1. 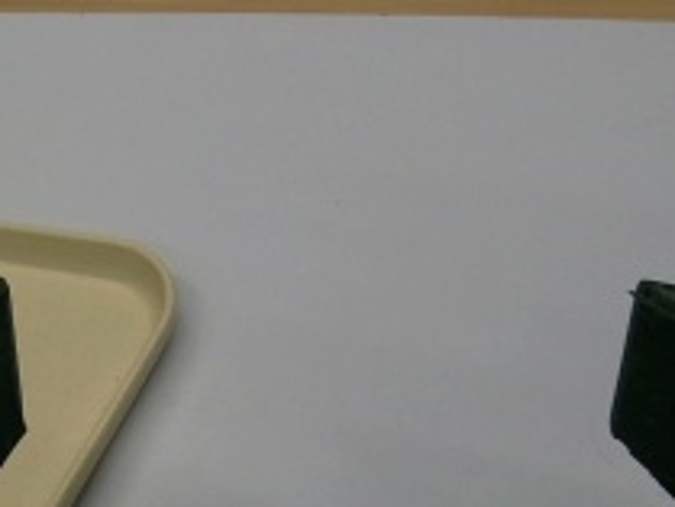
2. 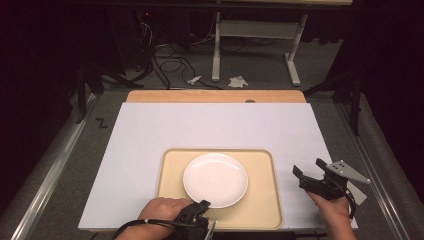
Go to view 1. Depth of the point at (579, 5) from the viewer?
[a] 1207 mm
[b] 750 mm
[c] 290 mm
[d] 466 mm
d
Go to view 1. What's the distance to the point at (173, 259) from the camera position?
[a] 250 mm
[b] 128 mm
a
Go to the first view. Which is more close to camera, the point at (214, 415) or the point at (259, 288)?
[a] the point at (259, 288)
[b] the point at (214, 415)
b
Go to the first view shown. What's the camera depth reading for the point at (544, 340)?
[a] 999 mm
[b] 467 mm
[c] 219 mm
c
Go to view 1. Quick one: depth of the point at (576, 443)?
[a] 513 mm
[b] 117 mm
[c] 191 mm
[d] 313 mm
c
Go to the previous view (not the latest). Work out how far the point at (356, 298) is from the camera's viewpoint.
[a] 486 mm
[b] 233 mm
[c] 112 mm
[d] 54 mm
b
